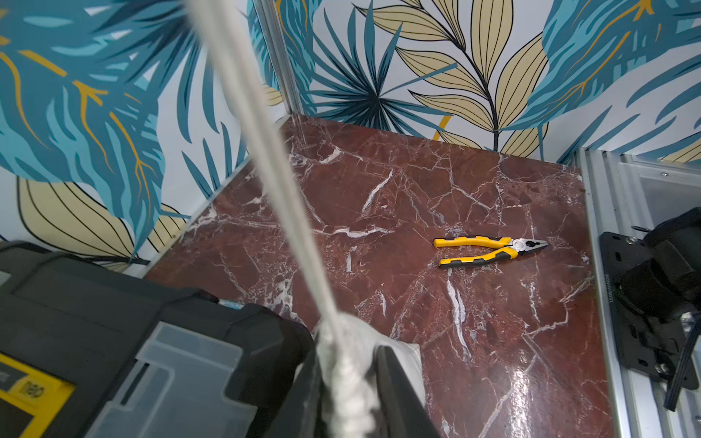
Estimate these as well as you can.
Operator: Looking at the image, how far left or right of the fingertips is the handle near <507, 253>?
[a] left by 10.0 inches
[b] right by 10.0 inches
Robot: [b] right by 10.0 inches
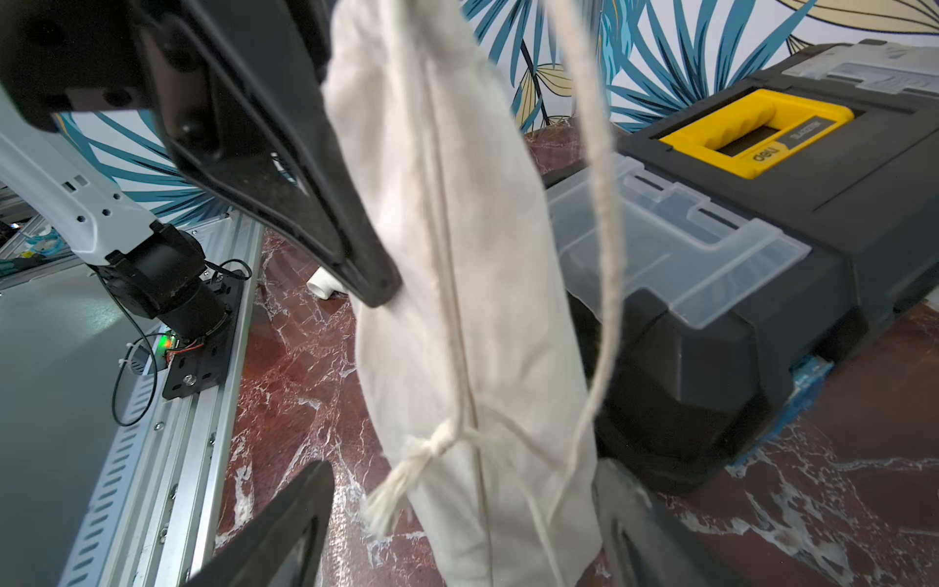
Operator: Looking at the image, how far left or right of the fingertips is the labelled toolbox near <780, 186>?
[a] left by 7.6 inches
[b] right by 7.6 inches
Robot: [b] right by 7.6 inches
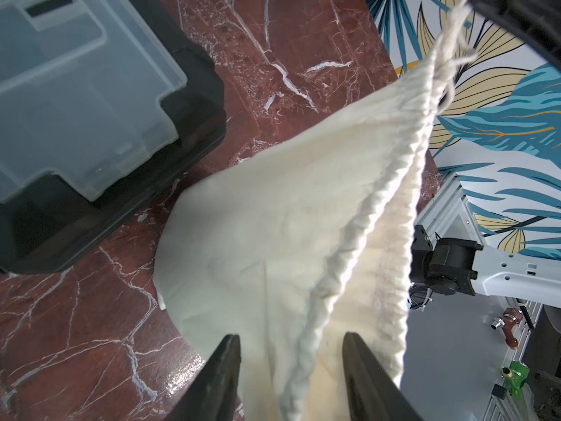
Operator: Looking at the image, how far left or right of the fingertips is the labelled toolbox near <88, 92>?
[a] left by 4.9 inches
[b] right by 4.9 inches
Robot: [a] left by 4.9 inches
